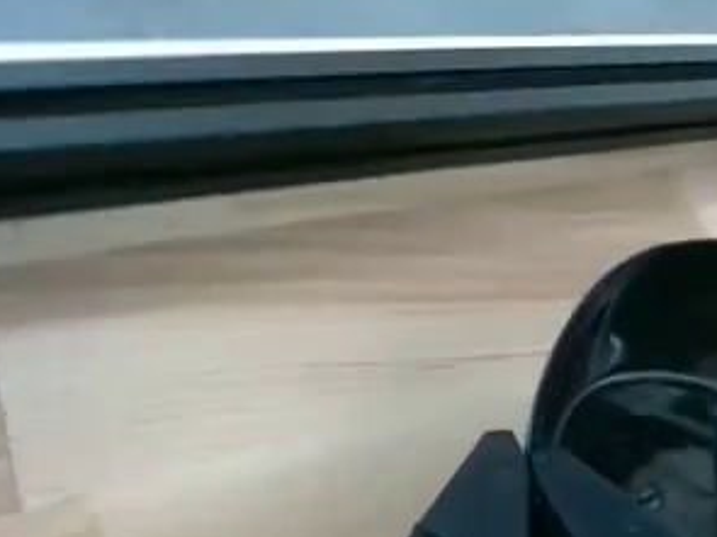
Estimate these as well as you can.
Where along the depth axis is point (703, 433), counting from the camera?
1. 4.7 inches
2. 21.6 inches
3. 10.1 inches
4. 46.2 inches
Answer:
1.
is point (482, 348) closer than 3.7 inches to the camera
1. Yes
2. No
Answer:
2.
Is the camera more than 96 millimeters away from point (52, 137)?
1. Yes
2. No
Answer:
1.
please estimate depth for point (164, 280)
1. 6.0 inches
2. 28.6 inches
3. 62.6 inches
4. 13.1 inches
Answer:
1.
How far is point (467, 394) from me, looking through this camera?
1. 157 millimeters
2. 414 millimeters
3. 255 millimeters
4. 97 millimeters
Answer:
1.
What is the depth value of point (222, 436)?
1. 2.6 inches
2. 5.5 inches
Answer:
2.
